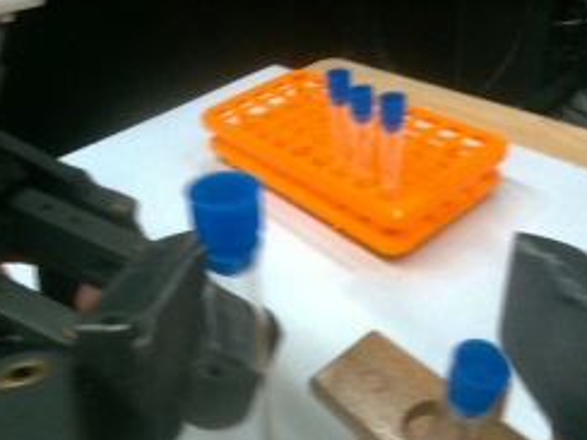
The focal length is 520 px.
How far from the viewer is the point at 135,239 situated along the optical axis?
0.159 m

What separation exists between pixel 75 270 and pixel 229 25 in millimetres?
1249

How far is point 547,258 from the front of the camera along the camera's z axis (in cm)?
8.3

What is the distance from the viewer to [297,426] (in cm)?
26.8

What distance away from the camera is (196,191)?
11.1 cm

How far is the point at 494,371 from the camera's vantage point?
0.138 m

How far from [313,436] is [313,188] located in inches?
7.02

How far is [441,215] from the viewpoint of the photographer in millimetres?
361

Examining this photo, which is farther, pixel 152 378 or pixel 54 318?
pixel 54 318

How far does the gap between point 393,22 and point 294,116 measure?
4.493ft

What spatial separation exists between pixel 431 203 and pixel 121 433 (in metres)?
0.288

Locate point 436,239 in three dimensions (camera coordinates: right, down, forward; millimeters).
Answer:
(102, 14, 372)

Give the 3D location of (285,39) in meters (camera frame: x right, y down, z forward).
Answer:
(-0.022, -0.510, 1.502)

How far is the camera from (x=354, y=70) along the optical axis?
687 millimetres

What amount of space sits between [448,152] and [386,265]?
95mm

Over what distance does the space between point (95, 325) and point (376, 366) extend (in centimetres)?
13.9

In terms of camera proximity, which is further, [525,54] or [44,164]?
[525,54]

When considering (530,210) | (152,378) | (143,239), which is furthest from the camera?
(530,210)

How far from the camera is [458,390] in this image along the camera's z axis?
139mm

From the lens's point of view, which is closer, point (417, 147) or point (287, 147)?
point (417, 147)

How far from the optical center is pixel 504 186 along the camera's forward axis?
0.412m

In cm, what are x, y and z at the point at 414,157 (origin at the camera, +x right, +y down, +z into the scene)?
(8.8, -4.5, 37.8)

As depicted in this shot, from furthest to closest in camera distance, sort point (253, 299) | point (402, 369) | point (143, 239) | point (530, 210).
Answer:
point (530, 210)
point (402, 369)
point (143, 239)
point (253, 299)
